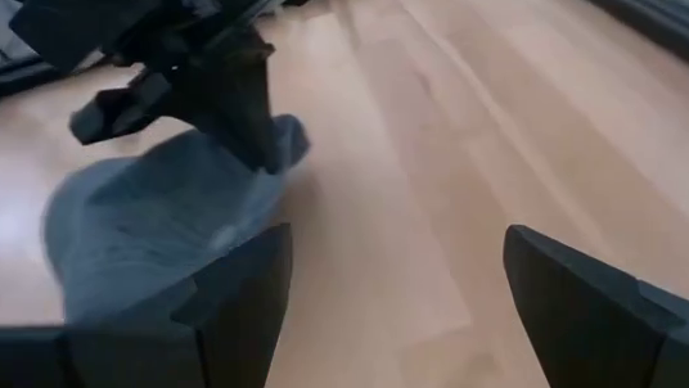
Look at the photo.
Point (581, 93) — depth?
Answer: approx. 33.0 centimeters
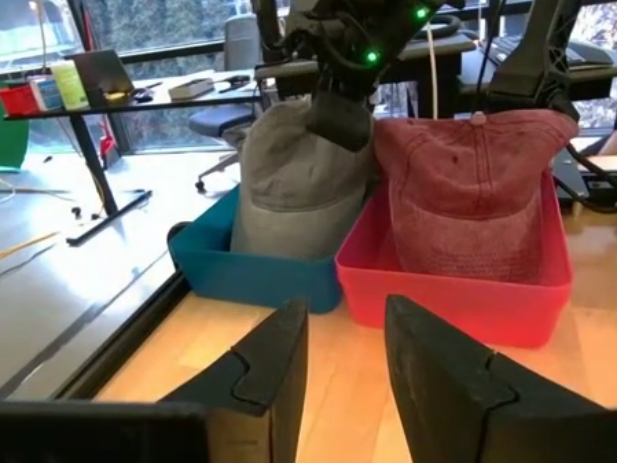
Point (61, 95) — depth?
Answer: approx. 221.2 centimeters
